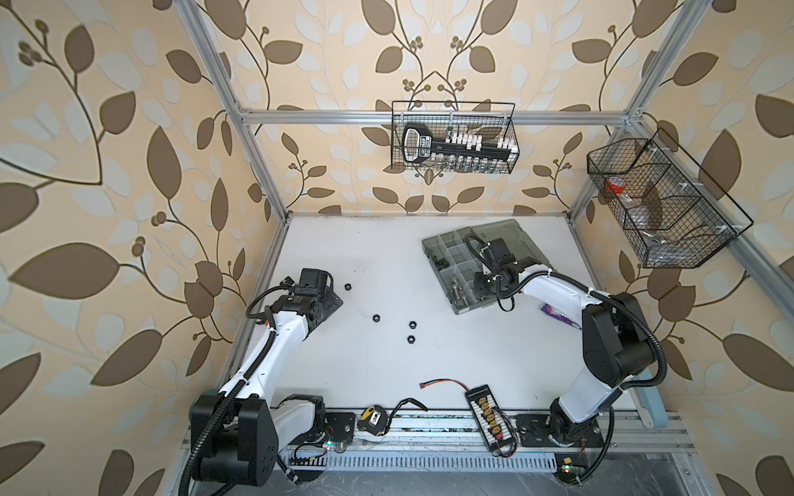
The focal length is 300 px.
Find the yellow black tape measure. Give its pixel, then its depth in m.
(374, 415), 0.748 m
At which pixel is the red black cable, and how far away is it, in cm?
(426, 383), 82.9 cm
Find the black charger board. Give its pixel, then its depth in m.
(494, 425), 0.747 m
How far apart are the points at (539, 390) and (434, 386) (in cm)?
28.0
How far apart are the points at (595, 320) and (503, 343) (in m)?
0.468
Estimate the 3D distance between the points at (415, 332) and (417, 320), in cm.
3.6
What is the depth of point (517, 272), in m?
0.657
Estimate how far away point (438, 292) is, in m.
1.011
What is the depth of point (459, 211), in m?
1.251
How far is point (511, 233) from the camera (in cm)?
116.8
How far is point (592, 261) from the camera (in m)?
1.148
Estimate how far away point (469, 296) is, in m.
0.969
